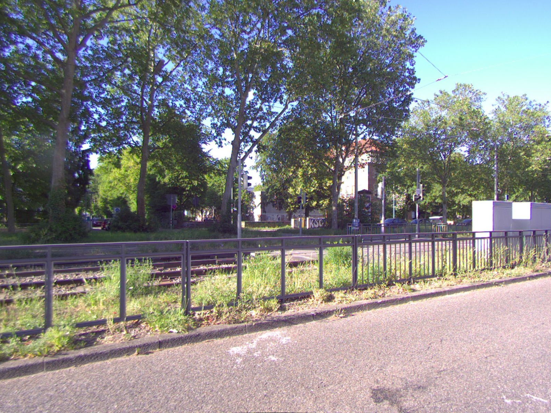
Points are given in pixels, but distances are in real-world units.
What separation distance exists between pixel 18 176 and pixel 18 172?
989 mm

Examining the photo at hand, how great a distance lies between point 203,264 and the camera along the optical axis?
380 inches

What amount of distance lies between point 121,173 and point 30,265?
4972 centimetres

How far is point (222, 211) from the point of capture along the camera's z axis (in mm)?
22699

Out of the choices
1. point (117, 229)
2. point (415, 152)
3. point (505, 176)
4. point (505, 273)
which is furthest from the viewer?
point (505, 176)

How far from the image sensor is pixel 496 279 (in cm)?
702

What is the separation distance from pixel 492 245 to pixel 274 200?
55.5 metres

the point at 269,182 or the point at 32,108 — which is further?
the point at 269,182

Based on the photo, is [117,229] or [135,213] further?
[135,213]

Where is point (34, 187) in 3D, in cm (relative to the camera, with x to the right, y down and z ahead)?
(-2154, -167, 3031)

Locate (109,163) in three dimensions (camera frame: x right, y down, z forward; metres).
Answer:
(-30.55, -7.61, 62.37)

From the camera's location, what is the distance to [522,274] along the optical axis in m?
7.69

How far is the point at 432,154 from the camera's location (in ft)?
137

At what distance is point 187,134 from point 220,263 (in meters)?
18.4

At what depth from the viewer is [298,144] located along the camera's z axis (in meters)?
27.1

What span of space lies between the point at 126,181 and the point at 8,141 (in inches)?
1027

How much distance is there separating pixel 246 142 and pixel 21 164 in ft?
64.2

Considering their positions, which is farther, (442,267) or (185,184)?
(185,184)

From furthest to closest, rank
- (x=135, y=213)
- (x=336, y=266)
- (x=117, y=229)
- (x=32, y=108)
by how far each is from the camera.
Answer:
(x=135, y=213), (x=117, y=229), (x=32, y=108), (x=336, y=266)

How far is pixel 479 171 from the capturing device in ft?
151

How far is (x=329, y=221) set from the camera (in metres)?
33.3

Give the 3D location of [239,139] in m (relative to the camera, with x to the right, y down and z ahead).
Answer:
(-2.76, -4.98, 26.18)

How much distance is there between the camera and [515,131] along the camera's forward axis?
49.2 metres
